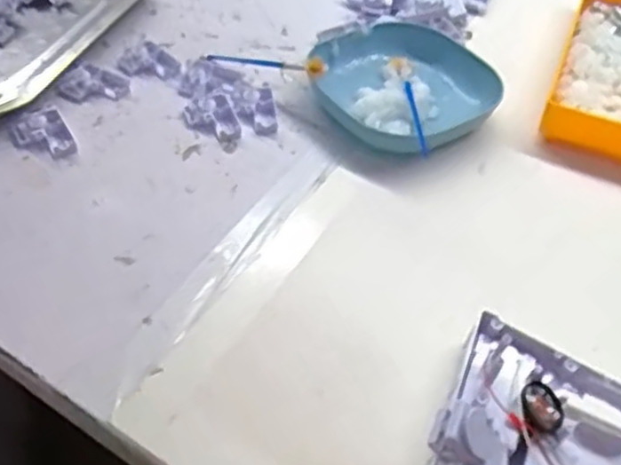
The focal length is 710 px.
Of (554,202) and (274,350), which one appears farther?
(554,202)

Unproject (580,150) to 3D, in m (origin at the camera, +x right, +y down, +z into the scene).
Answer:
(0.210, -0.065, 0.553)

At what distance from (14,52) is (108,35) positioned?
3.18 inches

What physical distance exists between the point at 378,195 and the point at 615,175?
19.0cm

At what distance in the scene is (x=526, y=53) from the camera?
2.127 feet

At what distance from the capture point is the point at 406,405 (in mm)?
401

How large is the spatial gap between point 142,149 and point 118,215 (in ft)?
0.22

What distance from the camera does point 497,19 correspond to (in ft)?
2.25

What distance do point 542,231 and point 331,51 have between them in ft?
0.74

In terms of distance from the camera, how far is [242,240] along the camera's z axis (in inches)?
18.39

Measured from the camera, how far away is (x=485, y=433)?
0.34 metres

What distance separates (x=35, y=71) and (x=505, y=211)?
1.278ft

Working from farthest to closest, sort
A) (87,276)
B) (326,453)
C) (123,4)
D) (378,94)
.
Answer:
1. (123,4)
2. (378,94)
3. (87,276)
4. (326,453)

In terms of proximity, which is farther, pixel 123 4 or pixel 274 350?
pixel 123 4

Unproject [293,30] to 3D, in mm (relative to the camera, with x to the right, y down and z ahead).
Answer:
(-16, -187, 638)

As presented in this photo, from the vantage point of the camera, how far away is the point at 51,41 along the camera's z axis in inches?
23.22

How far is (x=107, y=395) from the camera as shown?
0.38 metres

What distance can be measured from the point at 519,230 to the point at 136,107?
305 millimetres

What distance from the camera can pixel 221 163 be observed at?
20.30 inches

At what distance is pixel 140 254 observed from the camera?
1.487 ft

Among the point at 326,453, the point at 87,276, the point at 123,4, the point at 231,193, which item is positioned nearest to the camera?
the point at 326,453

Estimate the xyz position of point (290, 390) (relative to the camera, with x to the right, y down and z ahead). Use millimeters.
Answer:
(-12, 86, 399)
